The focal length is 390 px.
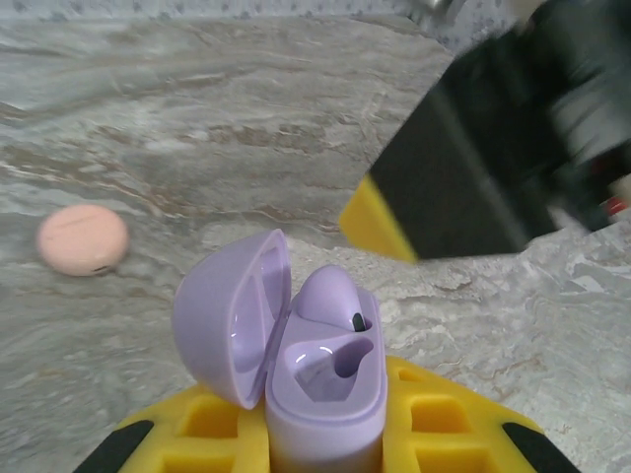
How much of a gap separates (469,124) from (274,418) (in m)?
0.101

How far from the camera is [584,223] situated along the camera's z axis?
116 millimetres

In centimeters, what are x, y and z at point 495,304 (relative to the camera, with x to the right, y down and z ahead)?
(14.9, 5.8, 32.9)

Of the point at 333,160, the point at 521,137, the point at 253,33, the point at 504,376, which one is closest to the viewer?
the point at 521,137

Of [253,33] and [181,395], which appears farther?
[253,33]

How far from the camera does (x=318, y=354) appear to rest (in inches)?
2.88

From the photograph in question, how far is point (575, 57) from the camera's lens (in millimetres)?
95

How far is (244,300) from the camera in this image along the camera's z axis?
0.068 meters

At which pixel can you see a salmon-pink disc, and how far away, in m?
(84, 238), 0.235 m

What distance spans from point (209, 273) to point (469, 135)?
0.091 meters

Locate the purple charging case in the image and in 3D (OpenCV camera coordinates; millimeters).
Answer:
(325, 380), at (1, 26, 71)

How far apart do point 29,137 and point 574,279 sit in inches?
19.61

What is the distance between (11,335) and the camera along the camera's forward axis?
0.210 meters

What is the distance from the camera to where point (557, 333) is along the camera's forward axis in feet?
1.083

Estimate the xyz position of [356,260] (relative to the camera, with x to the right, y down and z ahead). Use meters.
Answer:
(0.029, 0.019, 0.314)

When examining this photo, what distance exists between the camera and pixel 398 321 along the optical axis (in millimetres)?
290

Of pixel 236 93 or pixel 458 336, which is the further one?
pixel 236 93

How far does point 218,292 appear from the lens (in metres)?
0.062

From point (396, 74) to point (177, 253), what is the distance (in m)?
0.415
